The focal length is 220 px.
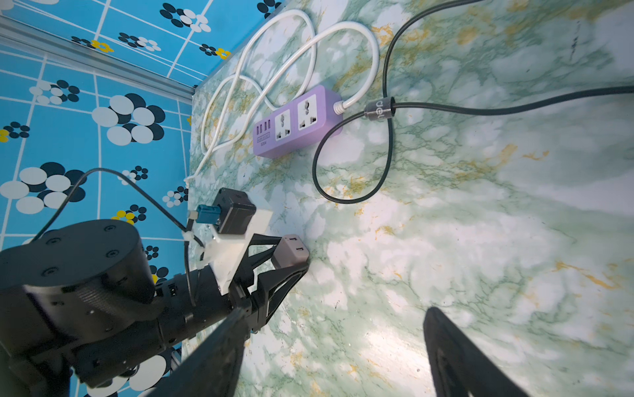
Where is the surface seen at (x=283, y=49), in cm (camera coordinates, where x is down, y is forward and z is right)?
(-22.2, 36.5, -7.6)

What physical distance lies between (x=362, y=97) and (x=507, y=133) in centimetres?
14.6

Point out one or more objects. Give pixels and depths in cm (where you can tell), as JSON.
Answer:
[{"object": "black cable", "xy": [379, 109]}, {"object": "lilac power strip", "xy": [295, 123], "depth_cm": 28.9}]

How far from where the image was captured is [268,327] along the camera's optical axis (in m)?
0.339

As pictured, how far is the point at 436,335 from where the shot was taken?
0.264ft

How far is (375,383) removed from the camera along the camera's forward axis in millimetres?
225

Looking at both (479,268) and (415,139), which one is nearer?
(479,268)

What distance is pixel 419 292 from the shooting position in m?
0.204

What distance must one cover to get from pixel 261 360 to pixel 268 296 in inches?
6.50

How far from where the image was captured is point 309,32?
0.327 m

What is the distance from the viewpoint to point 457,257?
0.614ft

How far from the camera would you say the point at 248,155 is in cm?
41.3

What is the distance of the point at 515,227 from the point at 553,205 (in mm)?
26

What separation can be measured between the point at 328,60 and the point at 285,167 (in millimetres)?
151

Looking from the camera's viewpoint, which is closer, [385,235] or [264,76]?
[385,235]

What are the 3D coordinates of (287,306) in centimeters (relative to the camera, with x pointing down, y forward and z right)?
(14.9, 31.6, -6.0)

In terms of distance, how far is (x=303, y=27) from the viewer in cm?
33.6

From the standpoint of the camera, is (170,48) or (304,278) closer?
(304,278)
